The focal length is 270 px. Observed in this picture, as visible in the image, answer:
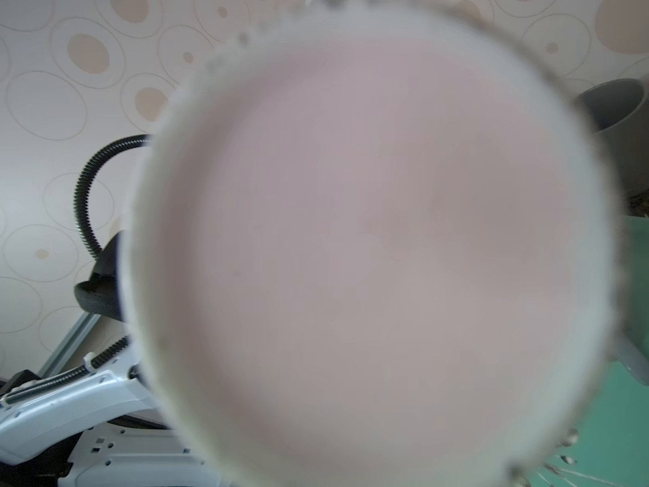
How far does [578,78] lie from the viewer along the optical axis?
1.427 feet

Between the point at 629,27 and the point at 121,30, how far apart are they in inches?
31.78

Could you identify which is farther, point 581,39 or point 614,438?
point 581,39

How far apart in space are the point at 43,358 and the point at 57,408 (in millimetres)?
424

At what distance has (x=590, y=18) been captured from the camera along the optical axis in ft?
1.208

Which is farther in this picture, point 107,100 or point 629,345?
point 107,100

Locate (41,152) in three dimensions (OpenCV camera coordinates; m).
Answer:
(-0.497, -0.149, 0.512)

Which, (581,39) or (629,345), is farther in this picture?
(581,39)

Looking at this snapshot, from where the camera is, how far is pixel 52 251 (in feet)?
1.799

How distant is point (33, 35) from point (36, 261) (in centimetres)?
36.1

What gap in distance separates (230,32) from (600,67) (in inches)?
26.27

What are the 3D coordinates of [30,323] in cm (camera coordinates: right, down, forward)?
(-56.1, 14.3, 56.0)

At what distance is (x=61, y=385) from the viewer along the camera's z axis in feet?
0.960

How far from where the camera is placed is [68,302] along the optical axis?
1.878 ft

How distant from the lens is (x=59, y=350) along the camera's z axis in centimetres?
56.3

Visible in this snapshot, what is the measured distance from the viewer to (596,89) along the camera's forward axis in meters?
0.304

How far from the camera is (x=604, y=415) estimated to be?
241 millimetres
